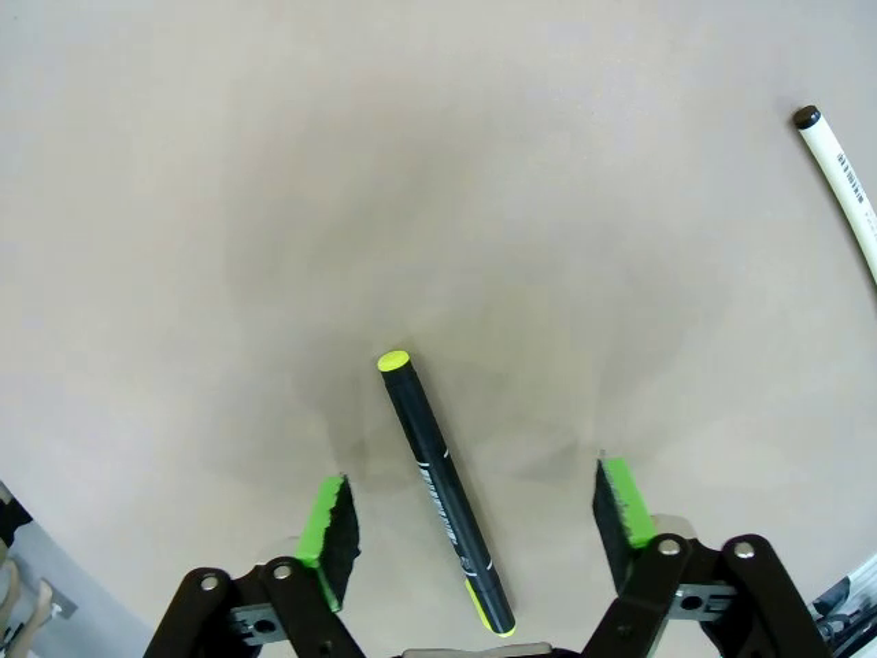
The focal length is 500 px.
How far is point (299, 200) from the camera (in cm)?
12.8
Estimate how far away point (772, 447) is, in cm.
15.5
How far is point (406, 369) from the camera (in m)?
0.137
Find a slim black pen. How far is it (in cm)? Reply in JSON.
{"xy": [441, 485], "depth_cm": 14.9}
